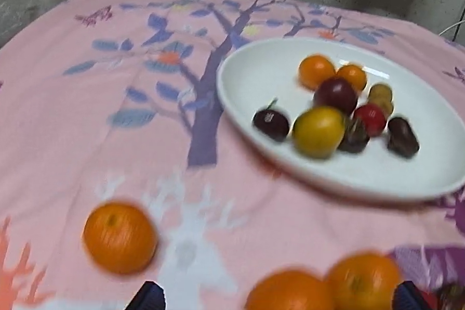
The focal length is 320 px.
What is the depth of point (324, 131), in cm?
22.9
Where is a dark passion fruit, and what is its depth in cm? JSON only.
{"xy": [403, 135], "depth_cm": 26.3}
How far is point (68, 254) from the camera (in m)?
0.165
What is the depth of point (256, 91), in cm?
29.7
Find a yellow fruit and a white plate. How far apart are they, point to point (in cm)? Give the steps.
Yellow fruit: pixel (319, 131), depth: about 23.0 cm
White plate: pixel (449, 130), depth: about 30.4 cm
Offset across the image: about 15.7 cm
Depth offset = 30.4 - 23.0 = 7.4 cm
Straight-line distance = sqrt(offset across the image^2 + depth offset^2) = sqrt(15.7^2 + 7.4^2) = 17.4 cm
